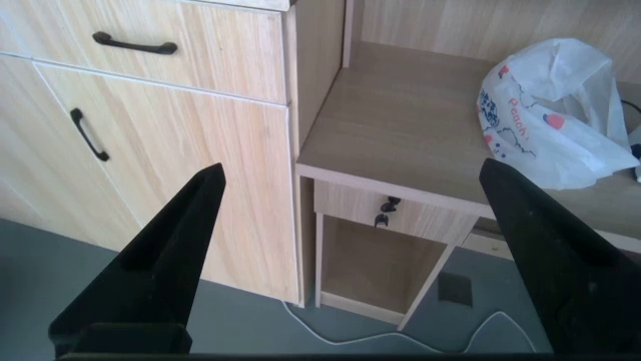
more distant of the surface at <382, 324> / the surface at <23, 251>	The surface at <23, 251>
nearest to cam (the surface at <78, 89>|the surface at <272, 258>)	The surface at <78, 89>
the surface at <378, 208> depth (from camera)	60.2 cm
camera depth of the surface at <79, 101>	62.1 cm
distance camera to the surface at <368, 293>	103.2 cm
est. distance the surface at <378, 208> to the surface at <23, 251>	157.2 cm
